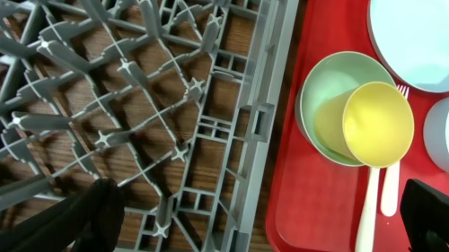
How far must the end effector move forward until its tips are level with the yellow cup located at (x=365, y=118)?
About 20.1 centimeters.
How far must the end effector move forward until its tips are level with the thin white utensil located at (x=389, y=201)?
About 18.2 centimeters.
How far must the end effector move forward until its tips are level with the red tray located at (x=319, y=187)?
About 17.9 centimeters.
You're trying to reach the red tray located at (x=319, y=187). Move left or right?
That's right.
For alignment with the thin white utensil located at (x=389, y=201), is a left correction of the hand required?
No.
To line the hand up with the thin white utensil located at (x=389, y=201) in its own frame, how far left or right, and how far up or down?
Move the gripper 15.1 centimeters to the right and 19.8 centimeters down.
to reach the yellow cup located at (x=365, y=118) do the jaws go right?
Yes.
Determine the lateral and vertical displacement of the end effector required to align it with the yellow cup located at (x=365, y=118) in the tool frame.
In the gripper frame, pointing the fingers straight at the yellow cup located at (x=365, y=118) calls for a shift of 11.2 centimeters to the right and 9.4 centimeters down.
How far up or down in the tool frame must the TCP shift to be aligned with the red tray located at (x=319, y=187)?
For the arm to point straight at the red tray located at (x=319, y=187), its up/down shift in the gripper's own frame is 17.3 centimeters down.
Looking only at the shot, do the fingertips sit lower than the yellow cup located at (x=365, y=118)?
Yes.
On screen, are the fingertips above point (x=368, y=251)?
Yes.
